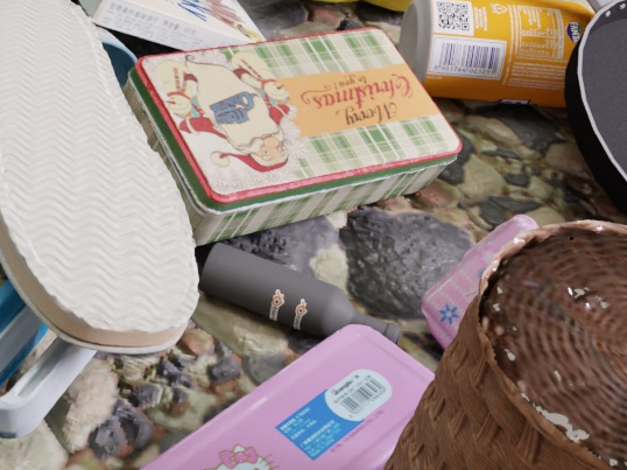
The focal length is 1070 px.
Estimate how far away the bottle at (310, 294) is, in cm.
59.7
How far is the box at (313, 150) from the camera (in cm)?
67.1
